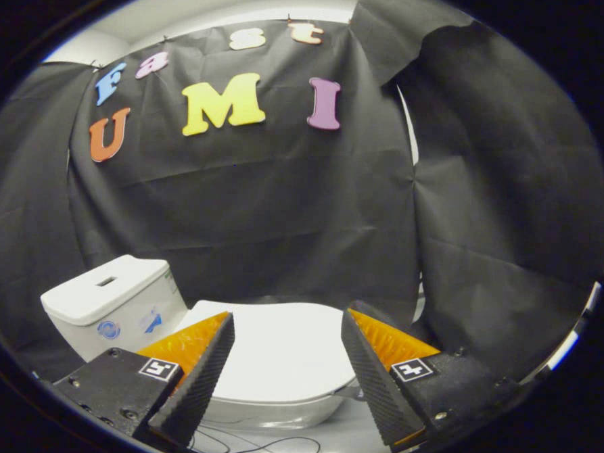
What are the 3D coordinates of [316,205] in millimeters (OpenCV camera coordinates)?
(72, -113, 1039)

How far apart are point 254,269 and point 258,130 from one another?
0.80m

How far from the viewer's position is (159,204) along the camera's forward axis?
3.056 feet

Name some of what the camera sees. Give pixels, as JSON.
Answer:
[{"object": "pale floor", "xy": [347, 437]}]

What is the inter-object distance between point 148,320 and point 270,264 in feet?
2.51

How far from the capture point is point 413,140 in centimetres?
91.1

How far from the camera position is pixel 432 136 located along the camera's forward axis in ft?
2.49

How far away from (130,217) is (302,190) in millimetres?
947

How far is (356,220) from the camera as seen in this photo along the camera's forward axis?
1.07m

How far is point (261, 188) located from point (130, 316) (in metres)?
0.81

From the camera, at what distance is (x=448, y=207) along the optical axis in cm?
77.7

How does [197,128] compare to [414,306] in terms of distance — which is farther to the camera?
[414,306]

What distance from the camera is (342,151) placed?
0.97 m

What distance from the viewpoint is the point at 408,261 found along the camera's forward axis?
1.02 metres

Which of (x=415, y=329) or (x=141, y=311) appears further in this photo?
(x=415, y=329)

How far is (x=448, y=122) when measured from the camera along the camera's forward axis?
2.033ft

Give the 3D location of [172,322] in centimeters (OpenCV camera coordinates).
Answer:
(-34.6, 29.7, 45.7)
